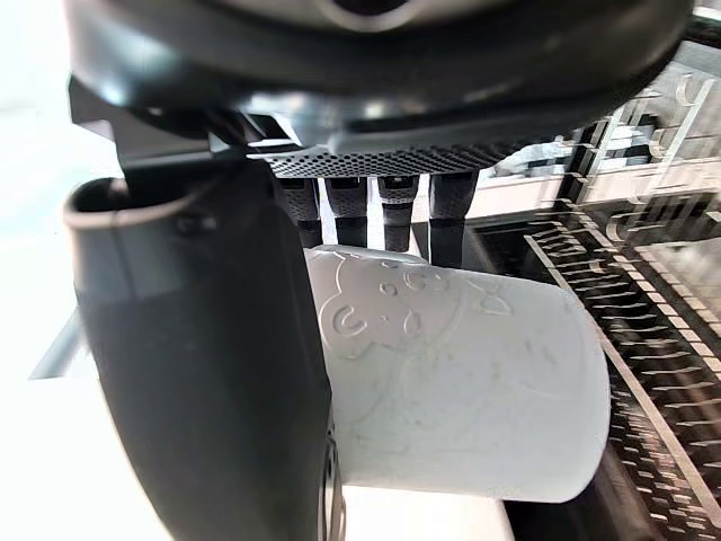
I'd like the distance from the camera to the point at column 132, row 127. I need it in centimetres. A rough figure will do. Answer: I'd estimate 5 centimetres.
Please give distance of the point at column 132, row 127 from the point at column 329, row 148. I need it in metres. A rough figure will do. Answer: Roughly 0.03 metres.
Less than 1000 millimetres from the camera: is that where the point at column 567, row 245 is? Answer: yes
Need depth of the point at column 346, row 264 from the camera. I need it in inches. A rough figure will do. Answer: Roughly 4 inches from the viewpoint.
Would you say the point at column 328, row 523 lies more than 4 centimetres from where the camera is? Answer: yes
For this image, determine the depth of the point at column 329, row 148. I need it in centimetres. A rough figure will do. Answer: That's 6 centimetres.
